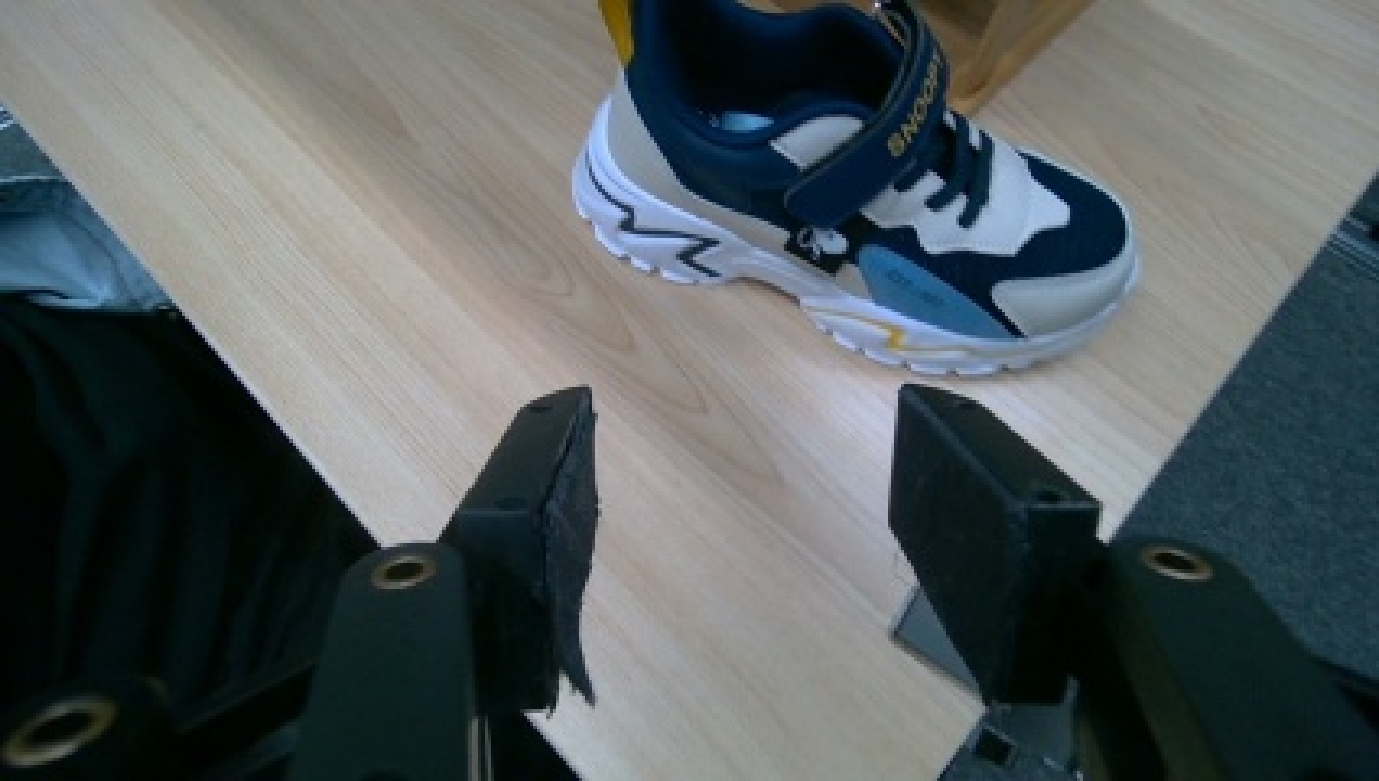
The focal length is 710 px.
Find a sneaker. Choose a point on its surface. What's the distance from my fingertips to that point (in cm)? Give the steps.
Where the fingertips would meet: pixel (743, 444), depth ≈ 11.2 cm
Sneaker: pixel (782, 167), depth ≈ 22.5 cm
Forward = object depth - fingertip depth = 22.5 - 11.2 = 11.3 cm
Right of the fingertips ≈ 2.2 cm
Down from the fingertips ≈ -8.0 cm
Distance = sqrt(forward^2 + right^2 + down^2) = sqrt(11.3^2 + 2.2^2 + (-8.0)^2) = 14.0 cm
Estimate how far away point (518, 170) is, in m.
0.318
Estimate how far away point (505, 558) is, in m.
0.073
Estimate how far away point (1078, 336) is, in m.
0.268
